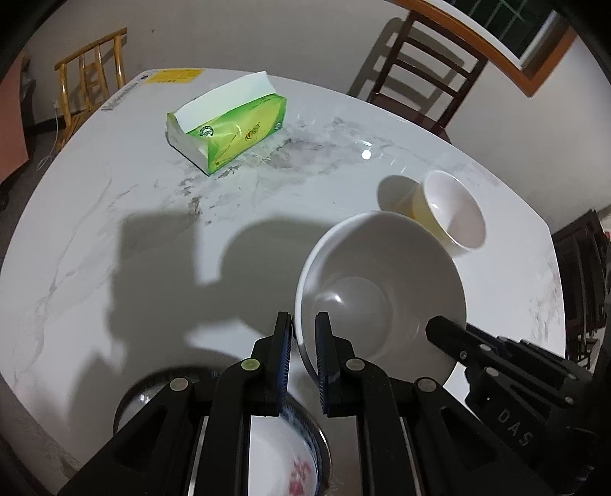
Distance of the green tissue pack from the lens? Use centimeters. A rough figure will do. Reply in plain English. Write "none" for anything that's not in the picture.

The green tissue pack has a depth from the camera of 22 cm.

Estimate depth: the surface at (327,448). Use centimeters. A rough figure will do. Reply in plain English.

The surface at (327,448) appears at a camera distance of 15 cm.

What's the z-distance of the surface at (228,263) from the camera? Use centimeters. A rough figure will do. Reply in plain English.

The scene depth at the surface at (228,263) is 22 cm.

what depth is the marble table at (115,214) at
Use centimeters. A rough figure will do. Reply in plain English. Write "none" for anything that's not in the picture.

The marble table at (115,214) has a depth from the camera of 21 cm.

